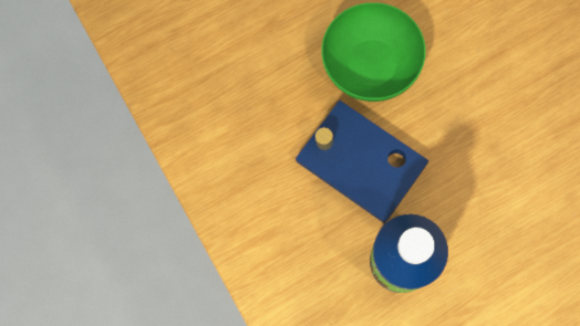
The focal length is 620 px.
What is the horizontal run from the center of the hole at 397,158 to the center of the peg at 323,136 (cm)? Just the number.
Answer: 8.3
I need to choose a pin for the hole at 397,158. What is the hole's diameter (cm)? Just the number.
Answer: 2.1
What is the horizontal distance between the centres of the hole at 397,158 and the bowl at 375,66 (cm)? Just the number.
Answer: 12.3
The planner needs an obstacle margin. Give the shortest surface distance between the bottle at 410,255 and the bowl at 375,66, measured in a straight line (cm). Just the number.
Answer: 14.1
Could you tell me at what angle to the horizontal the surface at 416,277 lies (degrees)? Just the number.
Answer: 55
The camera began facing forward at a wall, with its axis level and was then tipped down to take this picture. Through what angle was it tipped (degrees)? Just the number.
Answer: 75
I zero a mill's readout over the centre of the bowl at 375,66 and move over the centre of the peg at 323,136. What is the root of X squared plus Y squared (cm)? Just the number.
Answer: 11.5
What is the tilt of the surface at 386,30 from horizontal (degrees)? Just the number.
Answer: 36
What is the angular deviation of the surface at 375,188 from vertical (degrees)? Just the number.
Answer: 90
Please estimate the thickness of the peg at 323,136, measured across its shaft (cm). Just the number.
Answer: 1.9
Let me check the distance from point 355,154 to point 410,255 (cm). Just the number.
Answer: 19.4
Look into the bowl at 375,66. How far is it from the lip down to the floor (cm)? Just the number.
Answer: 3.5
